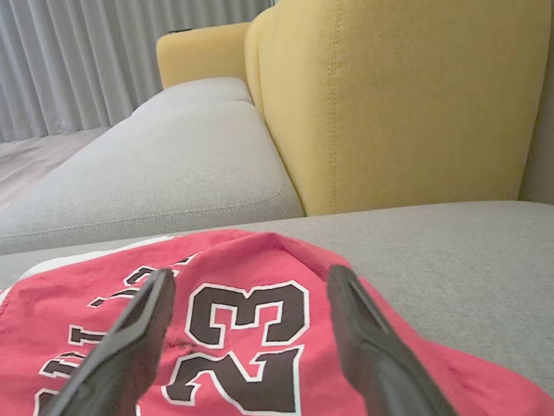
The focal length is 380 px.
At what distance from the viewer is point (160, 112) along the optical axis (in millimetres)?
1381

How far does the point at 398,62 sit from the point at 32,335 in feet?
1.575

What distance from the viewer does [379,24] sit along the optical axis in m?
0.479

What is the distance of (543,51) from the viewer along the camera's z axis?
1.678ft

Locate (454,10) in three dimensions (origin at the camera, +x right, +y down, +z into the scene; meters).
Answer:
(0.205, -0.228, 0.476)

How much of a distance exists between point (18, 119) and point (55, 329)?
4.134 meters

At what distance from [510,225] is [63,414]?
1.386ft

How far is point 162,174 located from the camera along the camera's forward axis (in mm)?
682

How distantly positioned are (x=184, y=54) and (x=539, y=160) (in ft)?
8.449

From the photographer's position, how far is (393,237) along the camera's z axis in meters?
0.373

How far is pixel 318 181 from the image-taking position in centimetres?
59.8

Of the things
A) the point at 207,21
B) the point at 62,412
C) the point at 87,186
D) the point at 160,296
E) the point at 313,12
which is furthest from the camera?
the point at 207,21

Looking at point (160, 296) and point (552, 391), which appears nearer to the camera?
point (160, 296)

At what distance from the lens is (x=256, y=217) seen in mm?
606

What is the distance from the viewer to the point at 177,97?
1.878 m

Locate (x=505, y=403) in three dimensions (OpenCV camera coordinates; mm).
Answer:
(102, 87, 166)

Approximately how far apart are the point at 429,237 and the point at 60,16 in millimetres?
3927

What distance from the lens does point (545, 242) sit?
34.8 cm

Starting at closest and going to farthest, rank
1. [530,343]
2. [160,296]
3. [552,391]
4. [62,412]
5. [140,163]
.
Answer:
[62,412], [160,296], [552,391], [530,343], [140,163]

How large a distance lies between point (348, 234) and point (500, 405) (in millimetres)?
233

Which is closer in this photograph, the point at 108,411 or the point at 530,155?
the point at 108,411

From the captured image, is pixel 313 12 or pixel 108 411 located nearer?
pixel 108 411

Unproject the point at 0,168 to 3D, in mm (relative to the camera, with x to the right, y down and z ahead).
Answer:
(-1945, -284, 2537)
